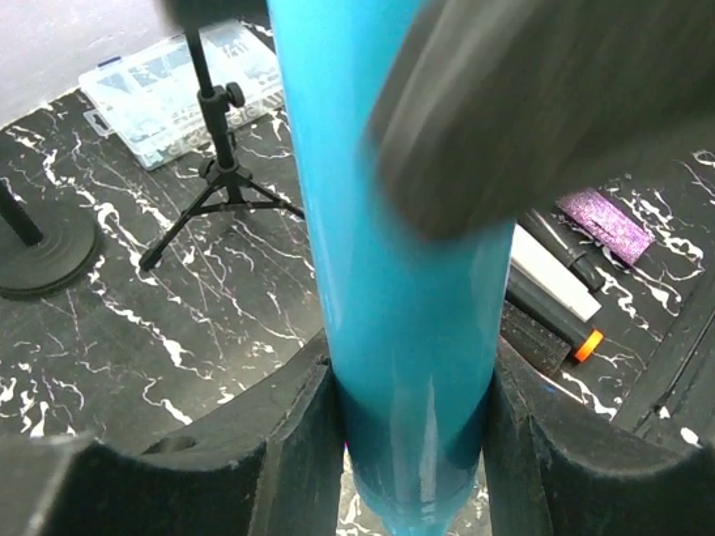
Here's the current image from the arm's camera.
In this image, the depth of the point at [122, 442] is roughly 0.491 m.
As far as I can tell, the point at [7, 263] is 0.569 m from the camera.
Of the point at [464, 62] and the point at [280, 317], the one nearer the lens is the point at [464, 62].
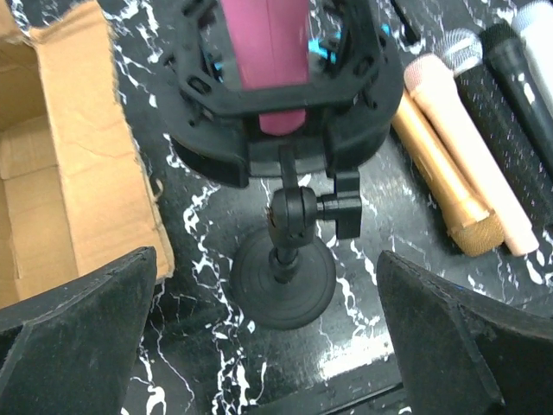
In this image, the depth of the point at [5, 258] is roughly 0.382 m.
As far as I can tell, the point at [295, 319] is 0.385 m from the camera.
Of the point at [121, 236] and the point at [353, 47], the one nearer the lens is the point at [353, 47].
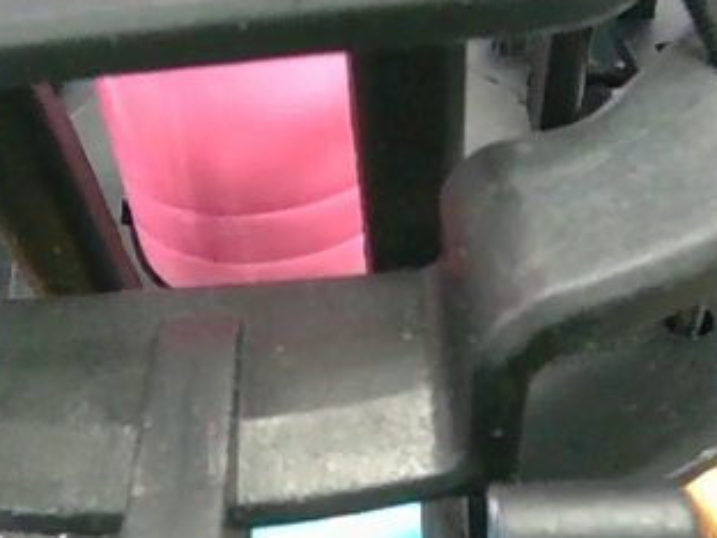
In this image, the depth of the point at [692, 214] is roughly 0.070 m.
As far as I can tell, the point at [685, 371] is 0.081 m from the camera.
